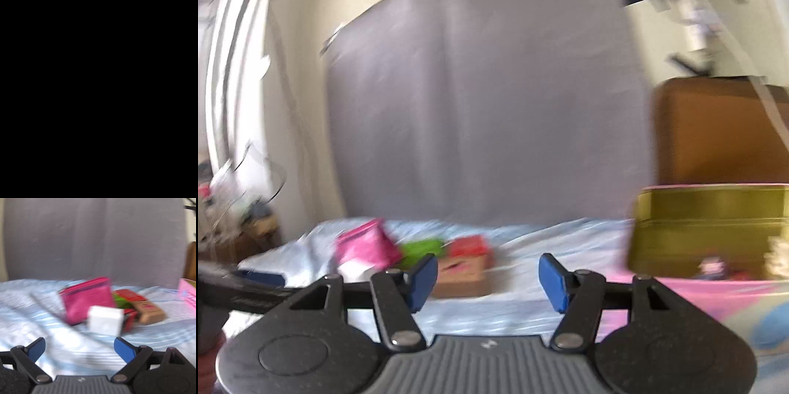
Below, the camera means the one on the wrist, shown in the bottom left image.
width of the white box at <105, 322> in scene - 57 mm
the white box at <105, 322> observed depth - 200 mm
measured distance the white box at <105, 322> to the brown box at <150, 313> - 110 mm
